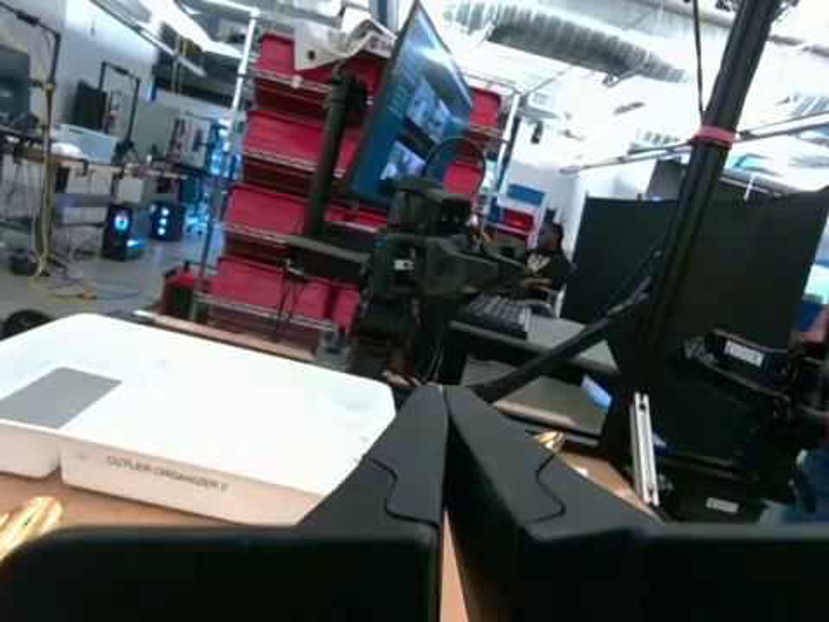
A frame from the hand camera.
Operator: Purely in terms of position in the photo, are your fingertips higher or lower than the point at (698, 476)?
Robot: higher
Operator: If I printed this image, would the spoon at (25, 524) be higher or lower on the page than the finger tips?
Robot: lower
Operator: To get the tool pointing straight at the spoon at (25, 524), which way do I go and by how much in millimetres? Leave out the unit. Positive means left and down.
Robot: [+233, +177]
